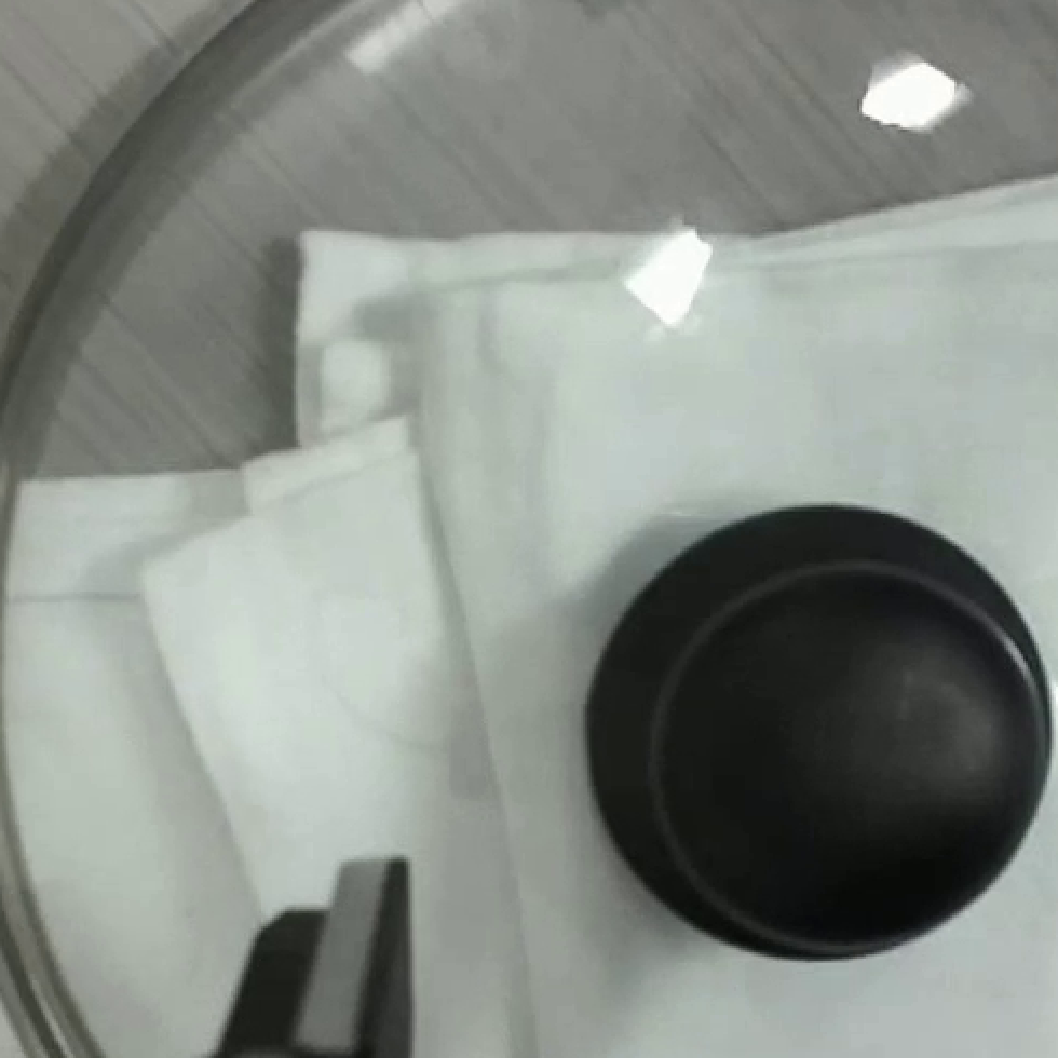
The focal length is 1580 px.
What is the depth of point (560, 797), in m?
0.222
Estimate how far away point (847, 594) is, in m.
0.199
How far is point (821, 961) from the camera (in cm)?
22.8
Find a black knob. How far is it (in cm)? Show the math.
Pixel: (821, 720)
Opposite edges: (588, 733), (1050, 733)
Apparent span = 1050 − 588 = 462 px
Physical span ≈ 6.0 cm
Depth = focal length × physical span ÷ apparent span = 1580 × 6.0 ÷ 462 = 20.5 cm
